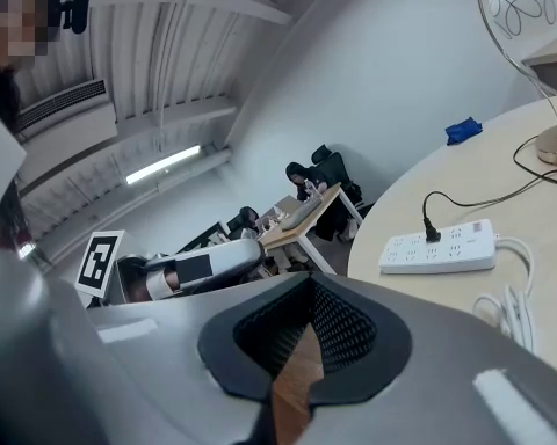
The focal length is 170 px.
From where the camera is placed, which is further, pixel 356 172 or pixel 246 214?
pixel 246 214

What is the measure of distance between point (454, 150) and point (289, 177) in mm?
1481

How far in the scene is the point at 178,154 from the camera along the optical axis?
2.27 metres

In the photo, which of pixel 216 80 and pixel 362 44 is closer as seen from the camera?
pixel 362 44

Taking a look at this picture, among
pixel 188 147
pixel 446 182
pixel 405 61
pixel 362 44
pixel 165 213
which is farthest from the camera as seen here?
pixel 165 213

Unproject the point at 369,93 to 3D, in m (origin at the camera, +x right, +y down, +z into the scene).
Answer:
(0.885, -1.303, 1.297)

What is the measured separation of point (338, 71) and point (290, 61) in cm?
65.7

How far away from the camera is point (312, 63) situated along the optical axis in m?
1.44

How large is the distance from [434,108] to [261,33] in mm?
2298

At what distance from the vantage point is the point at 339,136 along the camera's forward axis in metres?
1.79

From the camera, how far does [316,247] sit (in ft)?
8.40

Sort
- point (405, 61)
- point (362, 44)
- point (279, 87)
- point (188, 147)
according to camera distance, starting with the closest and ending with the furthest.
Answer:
point (405, 61), point (362, 44), point (279, 87), point (188, 147)

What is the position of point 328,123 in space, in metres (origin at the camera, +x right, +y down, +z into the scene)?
(0.568, -1.171, 1.782)

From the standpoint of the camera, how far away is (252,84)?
6.735 feet

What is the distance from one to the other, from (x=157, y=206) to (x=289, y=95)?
307.1 centimetres

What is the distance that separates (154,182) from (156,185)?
0.219 ft

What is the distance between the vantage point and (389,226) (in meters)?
0.44

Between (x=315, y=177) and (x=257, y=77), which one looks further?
(x=257, y=77)

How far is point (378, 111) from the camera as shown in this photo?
1352 millimetres

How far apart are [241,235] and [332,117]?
1.83 metres

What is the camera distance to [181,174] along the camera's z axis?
2.93m

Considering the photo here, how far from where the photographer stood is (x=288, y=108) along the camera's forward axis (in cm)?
200.2

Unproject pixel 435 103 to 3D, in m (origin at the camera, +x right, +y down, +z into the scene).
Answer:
(1.419, -1.066, 0.952)
